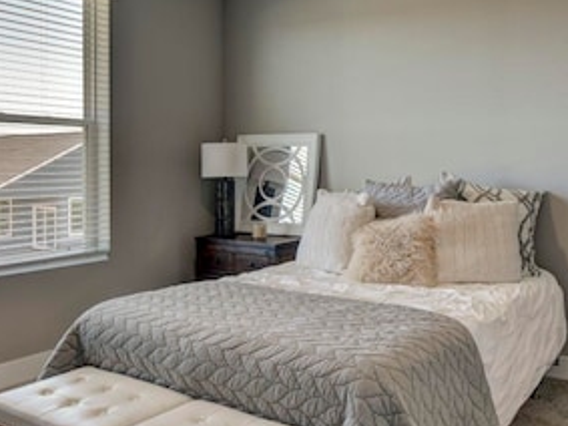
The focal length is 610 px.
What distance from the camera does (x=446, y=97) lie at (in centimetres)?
378

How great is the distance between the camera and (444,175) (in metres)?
3.70

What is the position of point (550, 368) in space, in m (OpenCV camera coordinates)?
(1.57, 0.91, 3.53)

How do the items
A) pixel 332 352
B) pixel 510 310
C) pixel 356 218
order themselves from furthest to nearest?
pixel 356 218 > pixel 510 310 > pixel 332 352

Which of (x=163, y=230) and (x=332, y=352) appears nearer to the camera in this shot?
(x=332, y=352)

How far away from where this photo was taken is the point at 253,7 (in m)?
4.68

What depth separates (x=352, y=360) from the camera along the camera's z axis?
1959 mm

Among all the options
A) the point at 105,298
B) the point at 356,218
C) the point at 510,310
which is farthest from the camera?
the point at 105,298

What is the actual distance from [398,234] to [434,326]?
899 millimetres

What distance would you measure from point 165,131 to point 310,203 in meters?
1.16

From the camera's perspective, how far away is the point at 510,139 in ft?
11.6

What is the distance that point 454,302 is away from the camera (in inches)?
106

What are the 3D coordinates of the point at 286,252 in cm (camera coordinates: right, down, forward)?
(3, 25, 418)

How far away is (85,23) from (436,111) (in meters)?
2.33

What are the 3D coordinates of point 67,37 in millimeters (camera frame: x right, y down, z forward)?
(-1341, -1107, 3854)

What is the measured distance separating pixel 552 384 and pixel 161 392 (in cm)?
231

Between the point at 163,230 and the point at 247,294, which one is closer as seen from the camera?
the point at 247,294

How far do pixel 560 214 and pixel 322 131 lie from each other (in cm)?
176

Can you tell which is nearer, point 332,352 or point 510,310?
point 332,352

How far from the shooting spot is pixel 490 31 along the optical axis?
3.56 metres

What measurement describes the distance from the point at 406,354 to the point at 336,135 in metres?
2.50

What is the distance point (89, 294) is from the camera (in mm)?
4067

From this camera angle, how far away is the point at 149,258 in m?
4.40
